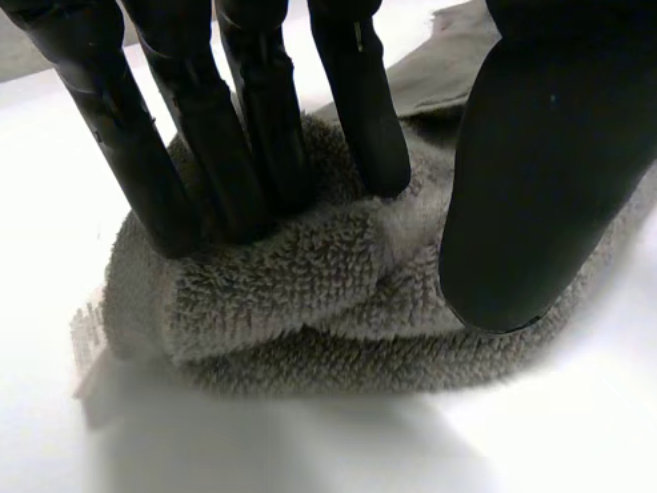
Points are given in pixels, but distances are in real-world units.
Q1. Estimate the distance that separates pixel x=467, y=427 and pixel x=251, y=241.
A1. roughly 8.8 centimeters

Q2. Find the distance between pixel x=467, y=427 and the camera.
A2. roughly 16.0 centimeters

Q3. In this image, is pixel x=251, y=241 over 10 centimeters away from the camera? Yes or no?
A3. yes

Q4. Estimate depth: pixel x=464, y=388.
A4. roughly 17.1 centimeters

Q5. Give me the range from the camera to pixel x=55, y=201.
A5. roughly 32.4 centimeters

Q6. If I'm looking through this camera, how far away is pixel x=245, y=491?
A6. roughly 14.9 centimeters

